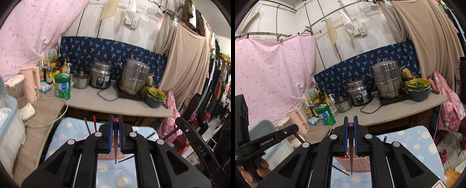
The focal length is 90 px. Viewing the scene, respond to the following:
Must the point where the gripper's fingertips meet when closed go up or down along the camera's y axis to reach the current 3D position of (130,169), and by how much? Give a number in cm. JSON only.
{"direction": "down", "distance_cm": 33.8}

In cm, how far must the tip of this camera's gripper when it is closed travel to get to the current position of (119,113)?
55.4

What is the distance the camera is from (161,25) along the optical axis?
34.41 inches

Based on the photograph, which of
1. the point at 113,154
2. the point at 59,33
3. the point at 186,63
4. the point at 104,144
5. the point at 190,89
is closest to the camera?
the point at 104,144

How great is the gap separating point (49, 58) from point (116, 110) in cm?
91.5

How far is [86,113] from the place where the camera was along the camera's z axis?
78.3cm

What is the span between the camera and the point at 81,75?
80.5 centimetres

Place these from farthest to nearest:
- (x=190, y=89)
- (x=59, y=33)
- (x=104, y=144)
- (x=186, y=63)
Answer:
(x=190, y=89), (x=186, y=63), (x=59, y=33), (x=104, y=144)

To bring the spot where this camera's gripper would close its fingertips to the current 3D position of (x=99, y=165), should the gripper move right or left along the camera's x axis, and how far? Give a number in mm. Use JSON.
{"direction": "left", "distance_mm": 75}

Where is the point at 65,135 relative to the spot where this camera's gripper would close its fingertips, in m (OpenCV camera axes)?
(-0.283, 0.199, 0.273)

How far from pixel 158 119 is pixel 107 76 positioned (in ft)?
2.60

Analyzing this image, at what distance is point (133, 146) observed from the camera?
6.8 cm

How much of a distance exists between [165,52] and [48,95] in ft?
4.85

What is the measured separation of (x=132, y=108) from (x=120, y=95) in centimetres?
17.6

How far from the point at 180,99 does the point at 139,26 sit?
1.27 metres

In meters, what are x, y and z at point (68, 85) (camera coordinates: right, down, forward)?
(-0.341, -0.060, 0.577)

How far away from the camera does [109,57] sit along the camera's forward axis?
3.335 feet

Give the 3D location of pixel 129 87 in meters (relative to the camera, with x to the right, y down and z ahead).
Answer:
(0.134, -0.055, 0.840)

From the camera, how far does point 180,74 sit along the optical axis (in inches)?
39.71

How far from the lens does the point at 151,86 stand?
100.0 cm

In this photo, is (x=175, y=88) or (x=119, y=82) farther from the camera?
(x=175, y=88)

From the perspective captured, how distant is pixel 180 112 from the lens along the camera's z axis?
120.3 cm

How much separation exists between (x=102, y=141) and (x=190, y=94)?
1606mm

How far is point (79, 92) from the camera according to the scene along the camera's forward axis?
2.496 ft

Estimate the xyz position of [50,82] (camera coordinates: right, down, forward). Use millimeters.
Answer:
(-675, -112, 727)

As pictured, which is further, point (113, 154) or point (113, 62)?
point (113, 62)

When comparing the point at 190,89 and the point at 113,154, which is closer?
the point at 113,154
